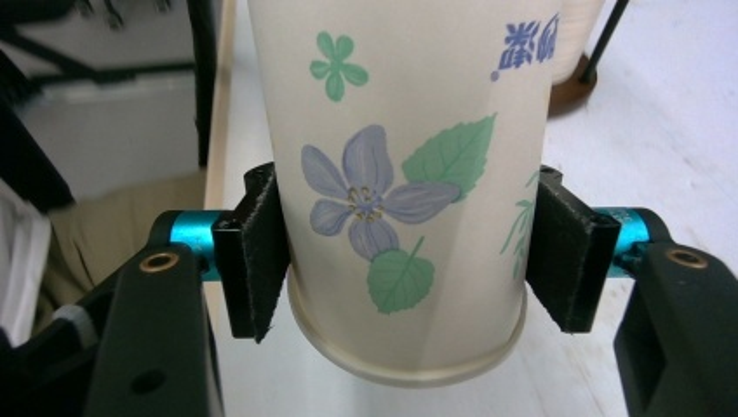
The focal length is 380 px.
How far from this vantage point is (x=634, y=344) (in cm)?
7.2

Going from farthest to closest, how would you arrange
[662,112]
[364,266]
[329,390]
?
[662,112], [329,390], [364,266]

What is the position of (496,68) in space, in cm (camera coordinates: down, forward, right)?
(-2.3, 6.2, 2.1)

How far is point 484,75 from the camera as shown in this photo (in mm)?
62

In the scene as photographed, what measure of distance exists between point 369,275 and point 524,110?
44 mm

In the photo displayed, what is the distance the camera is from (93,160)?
3.892ft

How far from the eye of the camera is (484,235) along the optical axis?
0.251ft

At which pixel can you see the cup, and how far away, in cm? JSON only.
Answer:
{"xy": [392, 131], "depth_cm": 6.5}

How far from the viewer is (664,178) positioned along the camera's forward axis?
0.768 feet

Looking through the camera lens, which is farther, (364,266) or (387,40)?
(364,266)

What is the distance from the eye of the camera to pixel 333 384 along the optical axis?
0.170 meters

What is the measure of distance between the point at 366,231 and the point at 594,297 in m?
0.053

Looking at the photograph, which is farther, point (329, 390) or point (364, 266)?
point (329, 390)

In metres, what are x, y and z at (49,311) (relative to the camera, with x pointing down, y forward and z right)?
(0.074, 0.267, -0.227)

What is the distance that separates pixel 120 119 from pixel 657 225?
1552mm

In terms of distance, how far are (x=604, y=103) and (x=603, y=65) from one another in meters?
0.050

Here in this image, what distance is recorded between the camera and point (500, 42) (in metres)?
0.060

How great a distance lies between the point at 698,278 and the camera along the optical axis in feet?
0.213
